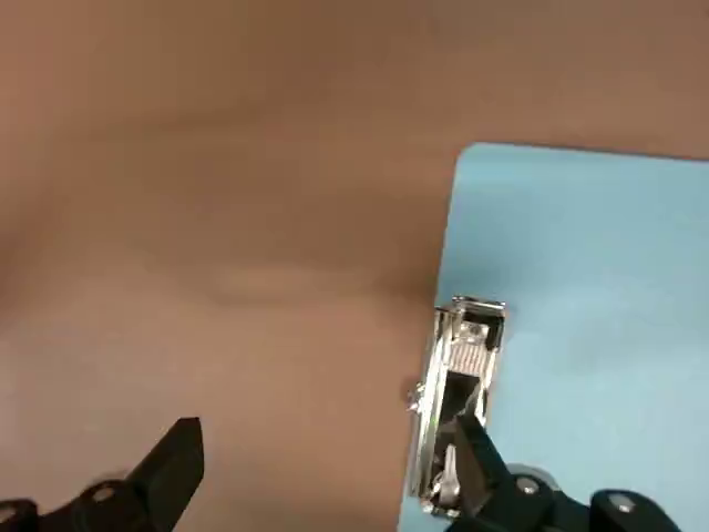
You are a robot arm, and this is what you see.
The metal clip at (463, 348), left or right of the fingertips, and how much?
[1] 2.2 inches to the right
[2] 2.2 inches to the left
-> [1] 2.2 inches to the right
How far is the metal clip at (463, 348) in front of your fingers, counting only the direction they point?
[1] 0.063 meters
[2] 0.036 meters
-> [2] 0.036 meters
